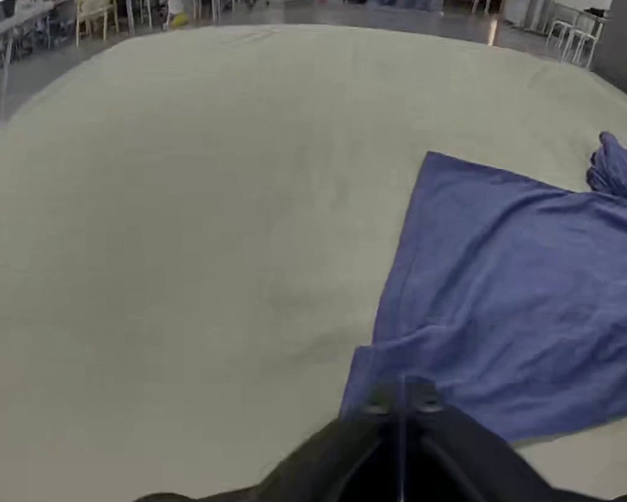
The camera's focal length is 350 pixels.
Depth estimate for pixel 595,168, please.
40.2 cm
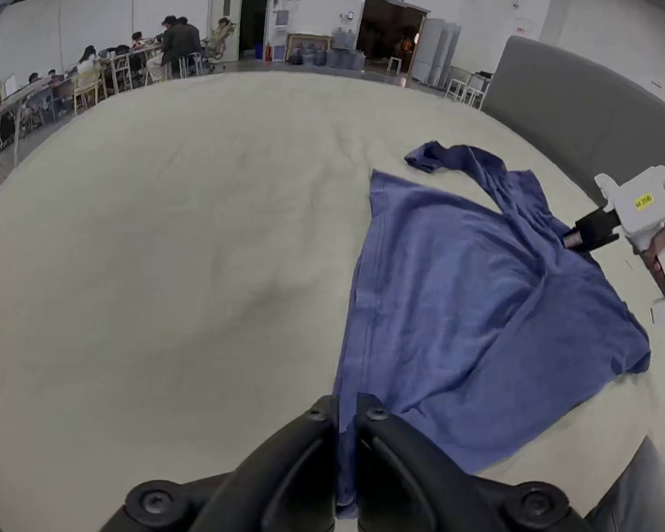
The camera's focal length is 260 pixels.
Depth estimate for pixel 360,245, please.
26.6 cm
